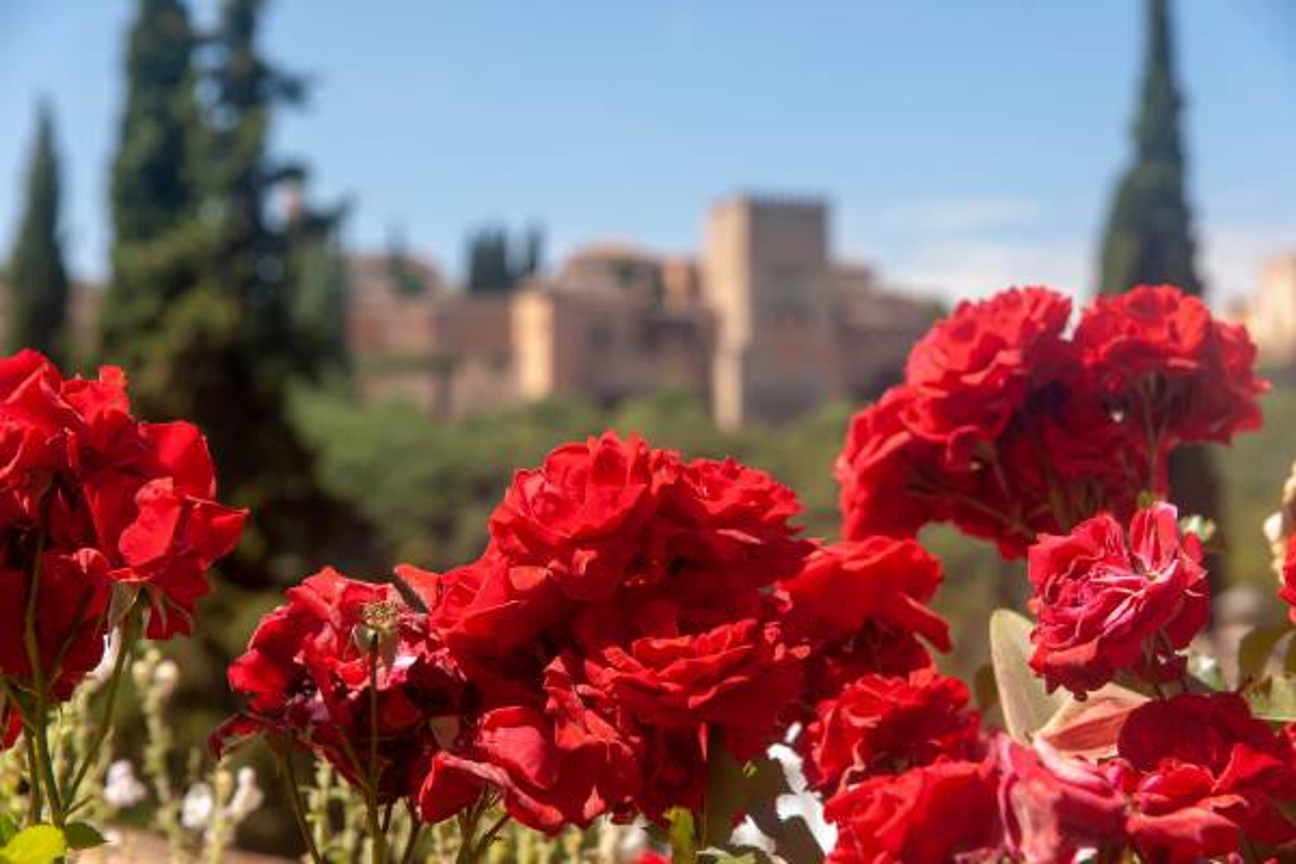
Prompt: Looking at this picture, how long is the red flower cluster located at column 560, row 642? (Unit: millimetres) Roughly is fine. Number only.
Response: 243

Prompt: How much distance separates the camera from the red flower cluster located at column 560, row 642? (Unit: millimetres) Roughly is fine. Number only.
Response: 1097

